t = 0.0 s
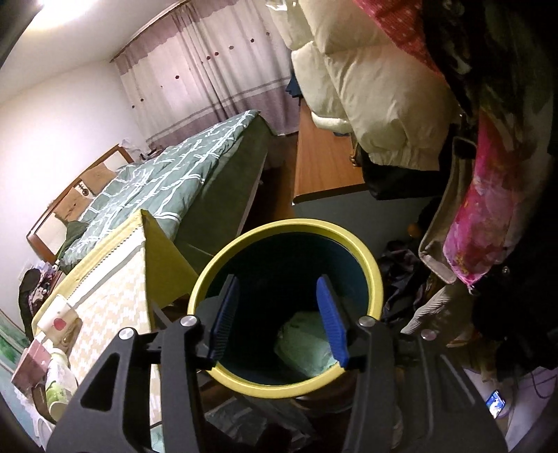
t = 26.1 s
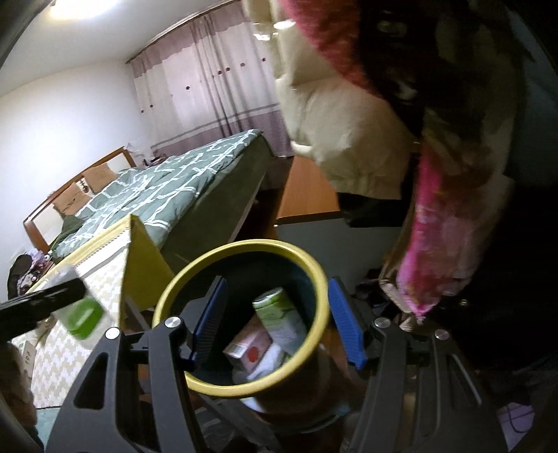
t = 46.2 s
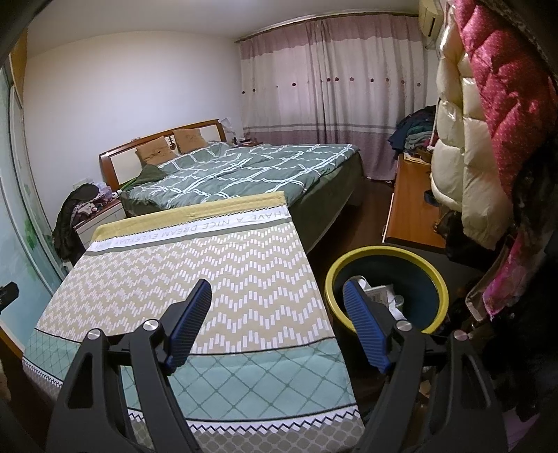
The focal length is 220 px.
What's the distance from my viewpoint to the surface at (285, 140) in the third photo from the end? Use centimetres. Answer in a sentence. The distance from the camera to the surface at (285, 140) in the third photo from the end is 259.6 cm.
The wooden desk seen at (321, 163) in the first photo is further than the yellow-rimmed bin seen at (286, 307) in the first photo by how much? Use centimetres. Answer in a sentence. Measured from the camera, the wooden desk seen at (321, 163) in the first photo sits behind the yellow-rimmed bin seen at (286, 307) in the first photo by 30.6 cm.
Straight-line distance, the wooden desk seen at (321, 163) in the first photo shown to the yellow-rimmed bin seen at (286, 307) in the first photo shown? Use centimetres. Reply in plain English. Straight-line distance, the wooden desk seen at (321, 163) in the first photo shown to the yellow-rimmed bin seen at (286, 307) in the first photo shown: 48.4 cm.
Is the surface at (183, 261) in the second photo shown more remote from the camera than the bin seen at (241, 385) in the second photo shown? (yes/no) yes
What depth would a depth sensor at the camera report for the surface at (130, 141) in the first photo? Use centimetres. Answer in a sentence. The z-distance from the camera to the surface at (130, 141) in the first photo is 256.5 cm.
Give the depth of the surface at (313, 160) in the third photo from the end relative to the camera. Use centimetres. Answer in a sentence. The z-distance from the camera to the surface at (313, 160) in the third photo from the end is 70.3 cm.
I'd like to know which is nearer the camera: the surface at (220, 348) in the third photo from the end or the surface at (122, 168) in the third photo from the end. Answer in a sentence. The nearer to the camera, of the surface at (220, 348) in the third photo from the end and the surface at (122, 168) in the third photo from the end, is the surface at (220, 348) in the third photo from the end.
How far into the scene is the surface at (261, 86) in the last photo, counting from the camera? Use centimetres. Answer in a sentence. The surface at (261, 86) in the last photo sits 298.5 cm from the camera.
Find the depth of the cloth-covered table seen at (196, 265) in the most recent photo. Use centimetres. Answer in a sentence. The camera sees the cloth-covered table seen at (196, 265) in the most recent photo at a depth of 36.2 cm.
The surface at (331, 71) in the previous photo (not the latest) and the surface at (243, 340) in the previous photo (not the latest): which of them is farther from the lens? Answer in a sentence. Ranking the surface at (331, 71) in the previous photo (not the latest) and the surface at (243, 340) in the previous photo (not the latest) by depth, the farther comes out as the surface at (243, 340) in the previous photo (not the latest).
